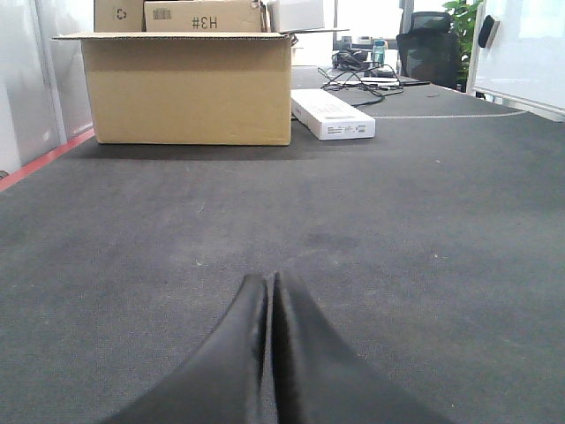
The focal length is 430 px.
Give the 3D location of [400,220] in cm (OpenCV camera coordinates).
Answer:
(17.6, 3.9, 61.4)

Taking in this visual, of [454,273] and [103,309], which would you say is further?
[454,273]

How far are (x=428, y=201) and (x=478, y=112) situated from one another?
85.0 cm

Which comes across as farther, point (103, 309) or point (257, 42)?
point (257, 42)

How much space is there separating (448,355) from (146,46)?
81.8 centimetres

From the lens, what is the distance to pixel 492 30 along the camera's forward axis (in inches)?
63.91

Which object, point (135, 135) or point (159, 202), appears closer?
point (159, 202)

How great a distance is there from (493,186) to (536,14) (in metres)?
0.955

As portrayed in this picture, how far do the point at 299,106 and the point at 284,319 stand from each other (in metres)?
1.205

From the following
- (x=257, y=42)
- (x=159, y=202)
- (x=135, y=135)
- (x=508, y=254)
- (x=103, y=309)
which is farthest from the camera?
(x=135, y=135)

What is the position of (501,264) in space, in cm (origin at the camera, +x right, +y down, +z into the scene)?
(25.6, 8.1, 49.9)

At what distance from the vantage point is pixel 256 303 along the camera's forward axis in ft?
0.326

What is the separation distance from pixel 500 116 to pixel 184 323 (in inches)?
48.41

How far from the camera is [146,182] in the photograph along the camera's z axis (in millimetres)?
773

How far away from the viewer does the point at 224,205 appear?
0.670 meters

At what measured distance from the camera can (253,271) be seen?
1.590 ft

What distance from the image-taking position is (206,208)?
0.663 metres

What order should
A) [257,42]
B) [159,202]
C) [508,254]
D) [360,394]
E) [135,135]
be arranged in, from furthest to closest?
1. [135,135]
2. [257,42]
3. [159,202]
4. [508,254]
5. [360,394]

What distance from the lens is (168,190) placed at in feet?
2.419

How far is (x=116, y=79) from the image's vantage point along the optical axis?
0.958m

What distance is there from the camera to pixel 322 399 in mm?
64

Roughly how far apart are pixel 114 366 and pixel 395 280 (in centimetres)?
28.5

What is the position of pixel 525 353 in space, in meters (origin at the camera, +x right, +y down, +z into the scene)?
(0.206, 0.133, 0.363)
